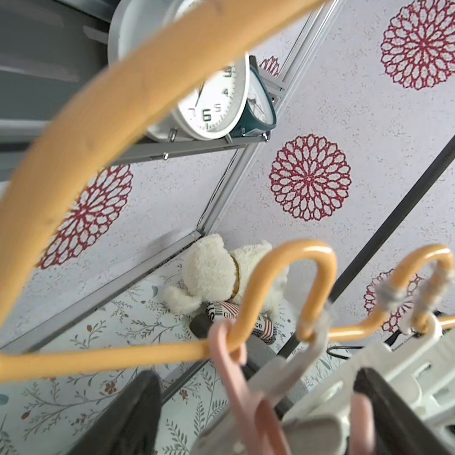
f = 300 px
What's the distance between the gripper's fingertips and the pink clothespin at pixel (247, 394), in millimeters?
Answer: 8 millimeters away.
